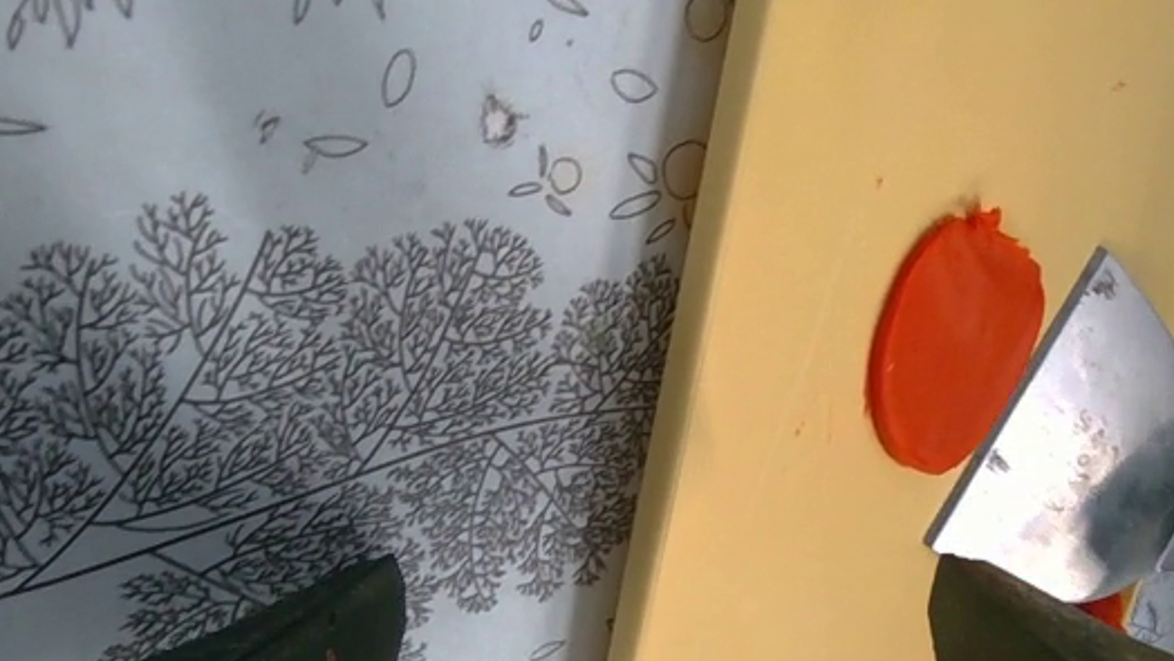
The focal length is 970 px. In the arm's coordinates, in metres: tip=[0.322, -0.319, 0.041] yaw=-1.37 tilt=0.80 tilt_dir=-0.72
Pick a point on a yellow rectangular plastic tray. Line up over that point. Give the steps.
Yellow rectangular plastic tray: pixel (1047, 63)
Spot straight below the gripper: (553, 514)
Gap right in the picture ≈ 0.127 m
Gap up in the picture ≈ 0.072 m
Picture right, in the arm's axes = (cos(yaw), sin(yaw)) = (cos(-1.37), sin(-1.37)) = (0.199, -0.980)
Picture up, in the arm's axes = (-sin(yaw), cos(yaw)) = (0.980, 0.199)
Move = gap right · picture right + gap up · picture up = 0.127 · (0.199, -0.980) + 0.072 · (0.980, 0.199) = (0.096, -0.110) m
Goal = tip + move = (0.322, -0.319) + (0.096, -0.110) = (0.418, -0.429) m
Distance to move = √(0.096² + (-0.110)²) = 0.146 m
Already lined up (within 0.02 m)? 0.146 ≥ 0.02, so no
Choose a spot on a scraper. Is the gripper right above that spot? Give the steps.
Scraper: pixel (1081, 511)
Spot straight below the gripper: (553, 514)
Gap right in the picture ≈ 0.152 m
Gap up in the picture ≈ -0.039 m
Picture right, in the arm's axes = (cos(yaw), sin(yaw)) = (cos(-1.37), sin(-1.37)) = (0.199, -0.980)
Picture up, in the arm's axes = (-sin(yaw), cos(yaw)) = (0.980, 0.199)
Move = gap right · picture right + gap up · picture up = 0.152 · (0.199, -0.980) + (-0.039) · (0.980, 0.199) = (-0.008, -0.157) m
Goal = tip + move = (0.322, -0.319) + (-0.008, -0.157) = (0.314, -0.476) m
Distance to move = √((-0.008)² + (-0.157)²) = 0.157 m
Lined up (within 0.02 m)? 0.157 ≥ 0.02, so no
